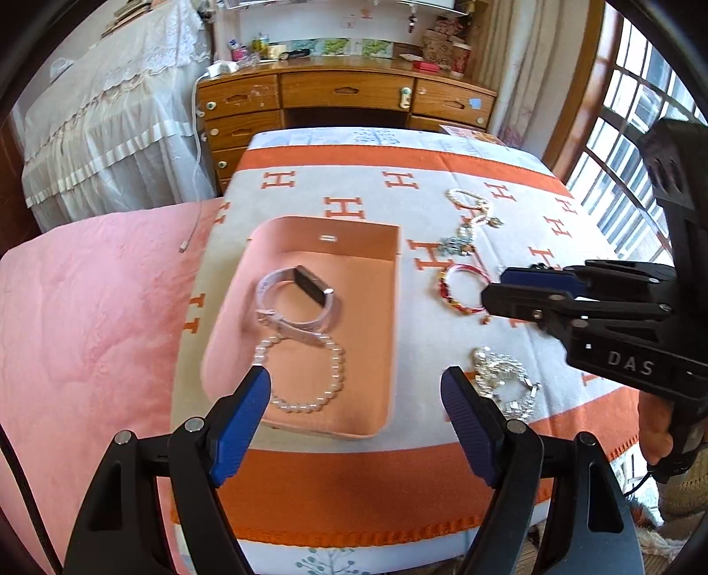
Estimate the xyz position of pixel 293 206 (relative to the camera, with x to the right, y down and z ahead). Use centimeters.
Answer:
(-7.4, -11.8, 32.1)

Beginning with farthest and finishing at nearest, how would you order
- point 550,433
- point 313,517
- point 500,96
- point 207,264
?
point 500,96, point 207,264, point 550,433, point 313,517

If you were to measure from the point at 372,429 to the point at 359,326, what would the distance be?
0.088 metres

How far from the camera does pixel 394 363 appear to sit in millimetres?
170

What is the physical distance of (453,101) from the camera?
78.7 centimetres

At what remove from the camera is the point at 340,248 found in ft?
0.875

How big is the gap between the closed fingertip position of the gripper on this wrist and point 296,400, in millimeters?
88

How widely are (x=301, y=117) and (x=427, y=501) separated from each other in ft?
3.875

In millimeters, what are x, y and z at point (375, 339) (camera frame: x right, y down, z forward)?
(19, 33, 226)

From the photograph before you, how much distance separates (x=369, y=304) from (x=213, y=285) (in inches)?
6.22

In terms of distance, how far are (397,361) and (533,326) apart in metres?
0.157

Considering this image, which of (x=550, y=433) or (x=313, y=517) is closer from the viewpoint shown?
(x=313, y=517)

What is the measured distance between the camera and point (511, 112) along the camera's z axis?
2.501 ft

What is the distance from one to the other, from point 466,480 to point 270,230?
27.2 cm

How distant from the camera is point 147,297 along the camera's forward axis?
386 millimetres

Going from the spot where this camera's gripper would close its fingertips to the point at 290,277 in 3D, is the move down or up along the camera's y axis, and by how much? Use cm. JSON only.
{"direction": "up", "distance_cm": 5.6}

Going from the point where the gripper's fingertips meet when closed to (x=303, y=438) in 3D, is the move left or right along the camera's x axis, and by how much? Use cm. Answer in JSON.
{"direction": "left", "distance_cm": 3.6}

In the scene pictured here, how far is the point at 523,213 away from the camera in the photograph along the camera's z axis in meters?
0.348

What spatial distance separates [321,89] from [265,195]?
2.535 ft

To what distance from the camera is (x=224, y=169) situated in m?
1.030

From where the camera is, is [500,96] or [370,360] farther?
[500,96]

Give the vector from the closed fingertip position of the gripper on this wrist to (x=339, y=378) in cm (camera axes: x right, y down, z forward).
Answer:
(-1.0, 2.5, 7.3)

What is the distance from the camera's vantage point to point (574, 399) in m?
0.195

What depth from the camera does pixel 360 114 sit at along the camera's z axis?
2.910ft

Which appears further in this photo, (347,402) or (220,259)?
(220,259)

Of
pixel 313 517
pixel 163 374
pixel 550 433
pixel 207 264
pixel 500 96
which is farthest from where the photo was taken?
pixel 500 96

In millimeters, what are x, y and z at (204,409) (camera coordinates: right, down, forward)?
(-122, 90, 188)
